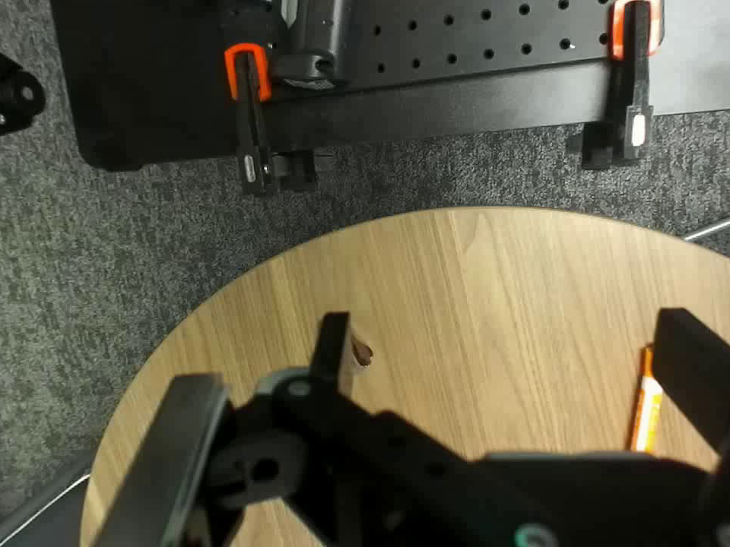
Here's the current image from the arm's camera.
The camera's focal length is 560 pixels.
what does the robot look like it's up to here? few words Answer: Possibly reaching for something on the tabletop
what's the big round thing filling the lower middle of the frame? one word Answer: Table
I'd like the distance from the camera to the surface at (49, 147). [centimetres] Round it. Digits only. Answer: 144
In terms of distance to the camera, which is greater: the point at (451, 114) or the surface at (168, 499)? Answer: point at (451, 114)
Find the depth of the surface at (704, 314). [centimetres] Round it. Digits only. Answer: 46
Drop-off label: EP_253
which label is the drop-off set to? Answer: The drop-off label is EP_253.
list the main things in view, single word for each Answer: table, marker, clamps, gripper, carpet
